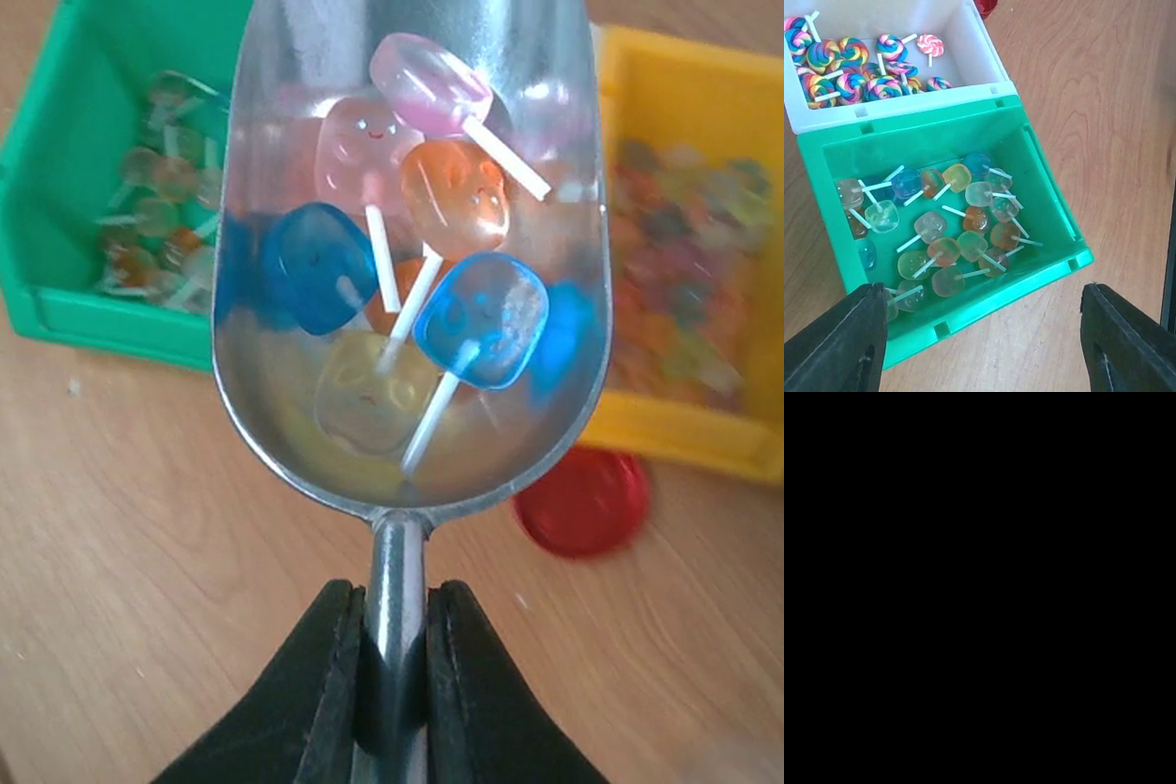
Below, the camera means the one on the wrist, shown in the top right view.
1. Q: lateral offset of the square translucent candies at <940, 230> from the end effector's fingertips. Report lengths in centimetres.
left 3.3 cm
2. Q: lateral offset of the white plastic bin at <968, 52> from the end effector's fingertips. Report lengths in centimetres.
left 1.5 cm
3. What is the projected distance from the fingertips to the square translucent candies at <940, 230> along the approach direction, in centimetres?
15.5 cm
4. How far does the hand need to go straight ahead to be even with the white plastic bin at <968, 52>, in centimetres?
26.2 cm
